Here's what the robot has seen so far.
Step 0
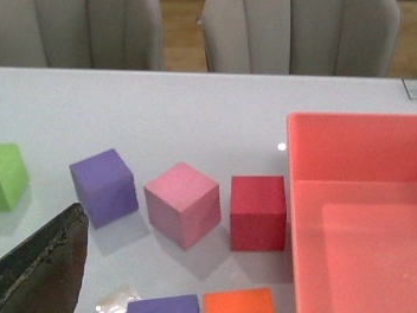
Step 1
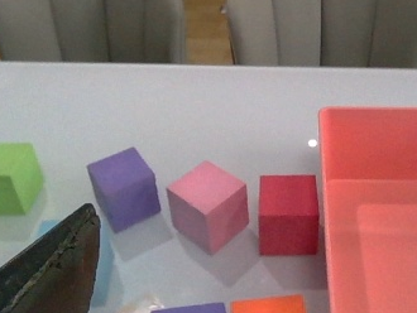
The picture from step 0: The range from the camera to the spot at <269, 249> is five hundred forty-four millimetres.
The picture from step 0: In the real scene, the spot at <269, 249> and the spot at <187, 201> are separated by one hundred nine millimetres, point to point.
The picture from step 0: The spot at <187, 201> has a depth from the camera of five hundred thirty millimetres.
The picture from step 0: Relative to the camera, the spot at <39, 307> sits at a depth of eighty-four millimetres.
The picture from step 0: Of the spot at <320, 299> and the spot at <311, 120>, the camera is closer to the spot at <320, 299>.
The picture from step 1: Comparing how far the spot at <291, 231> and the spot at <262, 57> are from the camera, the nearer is the spot at <291, 231>.
